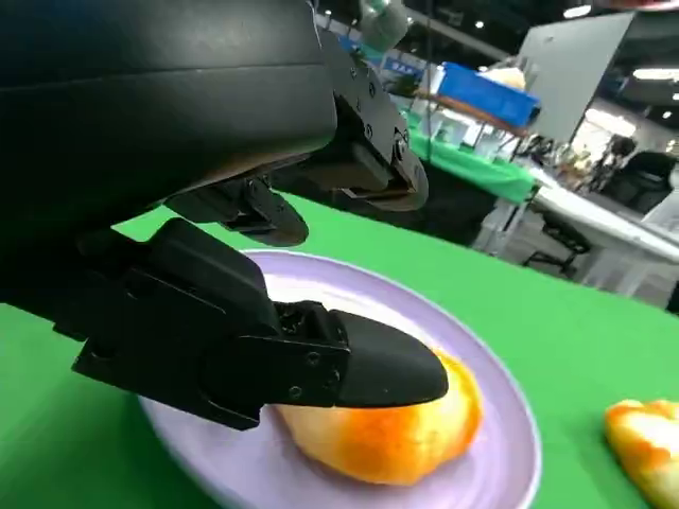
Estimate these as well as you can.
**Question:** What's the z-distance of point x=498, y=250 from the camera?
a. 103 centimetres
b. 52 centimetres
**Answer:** a

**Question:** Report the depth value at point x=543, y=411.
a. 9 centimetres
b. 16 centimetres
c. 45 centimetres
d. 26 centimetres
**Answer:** d

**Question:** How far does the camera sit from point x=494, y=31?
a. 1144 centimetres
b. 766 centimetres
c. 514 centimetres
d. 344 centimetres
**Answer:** c

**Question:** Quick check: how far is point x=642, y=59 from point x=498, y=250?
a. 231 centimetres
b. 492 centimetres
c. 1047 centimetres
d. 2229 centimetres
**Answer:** b

